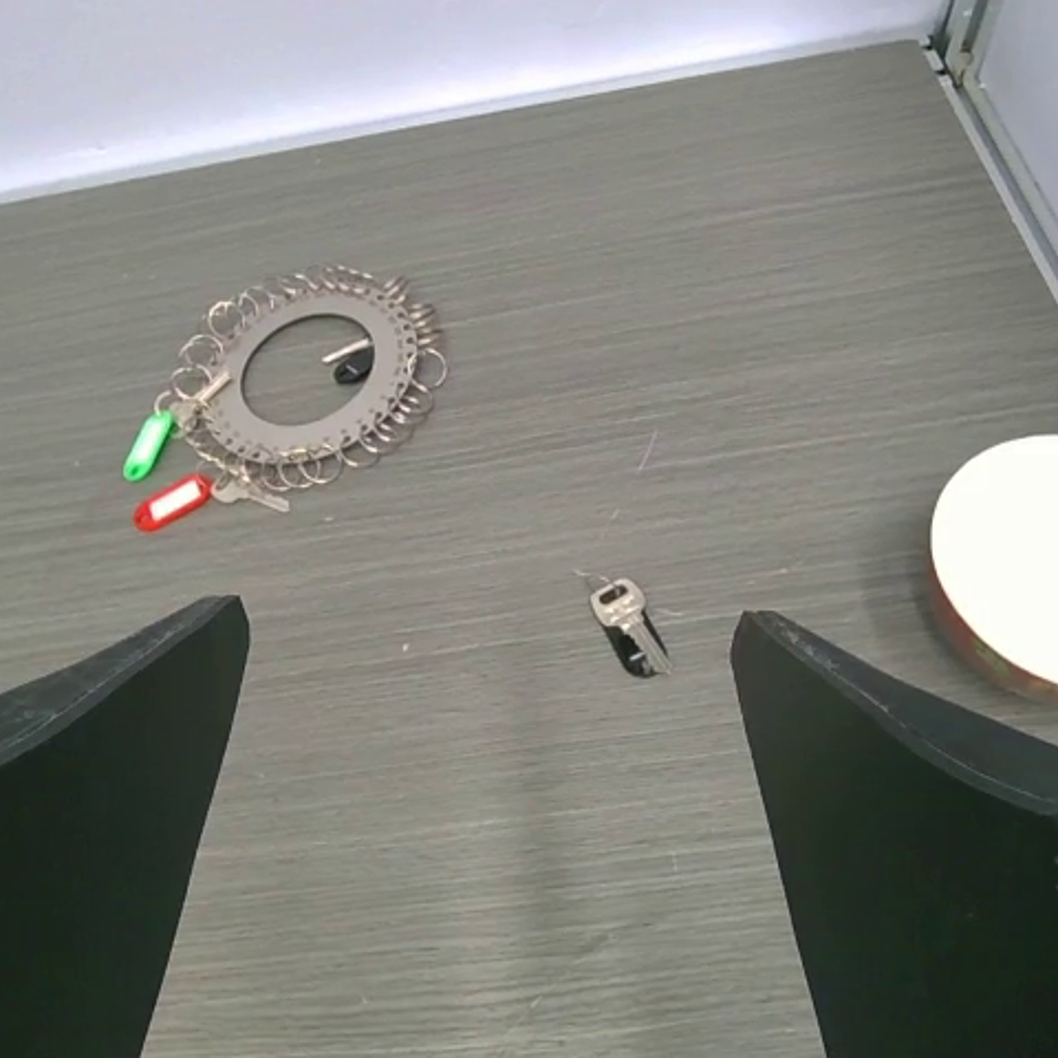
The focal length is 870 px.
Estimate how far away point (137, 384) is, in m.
0.542
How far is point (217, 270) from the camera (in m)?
0.582
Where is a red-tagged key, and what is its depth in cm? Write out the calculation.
Location: (184, 494)
Opposite edges: (138, 524), (210, 481)
Apparent size = sqrt((210 - 138)^2 + (524 - 481)^2) = 84 px
Actual size: about 4.7 cm
Depth = focal length * actual size / apparent size = 870 * 4.7 / 84 = 48.7 cm
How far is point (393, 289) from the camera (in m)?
0.547
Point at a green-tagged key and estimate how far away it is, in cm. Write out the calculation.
Location: (155, 428)
Opposite edges: (132, 479), (164, 411)
Apparent size = sqrt((164 - 132)^2 + (479 - 411)^2) = 75 px
Actual size: about 4.5 cm
Depth = focal length * actual size / apparent size = 870 * 4.5 / 75 = 52.2 cm
